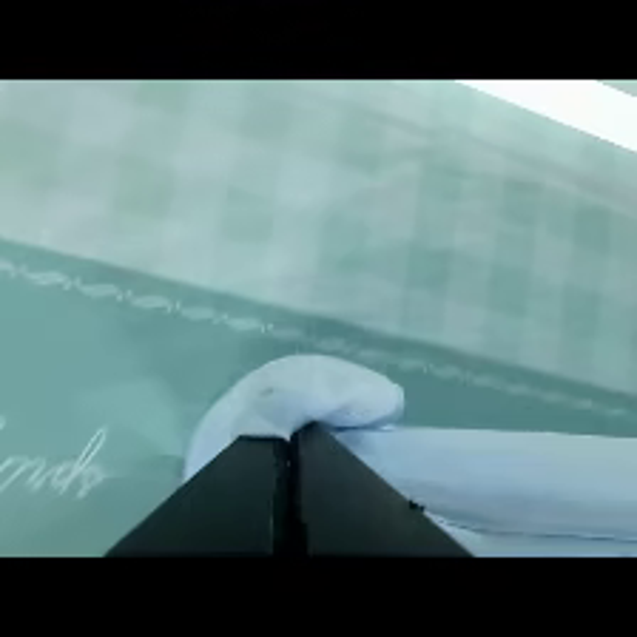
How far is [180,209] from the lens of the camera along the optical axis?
0.492 m

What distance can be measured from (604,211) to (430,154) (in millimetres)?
182

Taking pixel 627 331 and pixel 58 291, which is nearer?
pixel 58 291

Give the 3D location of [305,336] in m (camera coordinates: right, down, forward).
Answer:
(0.007, 0.006, 0.511)

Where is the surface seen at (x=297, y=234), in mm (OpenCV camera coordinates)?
(0, -72, 520)

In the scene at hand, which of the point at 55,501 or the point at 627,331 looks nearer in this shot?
the point at 55,501

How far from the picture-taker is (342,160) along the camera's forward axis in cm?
54.1

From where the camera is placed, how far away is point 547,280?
1.950 feet

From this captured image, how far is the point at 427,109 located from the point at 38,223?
327 millimetres

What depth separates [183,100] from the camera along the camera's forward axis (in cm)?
50.3

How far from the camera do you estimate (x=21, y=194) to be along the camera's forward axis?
1.499 ft

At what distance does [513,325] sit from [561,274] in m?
0.071

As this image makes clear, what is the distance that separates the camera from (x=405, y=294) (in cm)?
54.5

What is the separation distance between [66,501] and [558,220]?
0.465 metres

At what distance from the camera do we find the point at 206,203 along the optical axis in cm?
49.9

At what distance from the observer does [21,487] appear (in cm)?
43.3

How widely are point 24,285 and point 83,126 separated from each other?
0.394 ft

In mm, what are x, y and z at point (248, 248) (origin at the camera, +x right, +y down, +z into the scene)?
(-35, -60, 505)

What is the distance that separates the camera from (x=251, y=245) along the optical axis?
50.6cm
